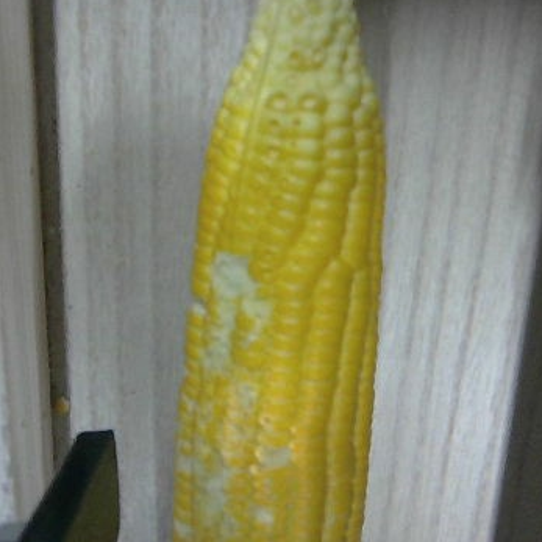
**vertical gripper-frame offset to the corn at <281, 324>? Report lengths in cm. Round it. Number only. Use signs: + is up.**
+3

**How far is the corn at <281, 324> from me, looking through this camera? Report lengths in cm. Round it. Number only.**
13

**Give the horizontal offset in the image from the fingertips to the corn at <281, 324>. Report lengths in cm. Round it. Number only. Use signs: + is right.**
-1

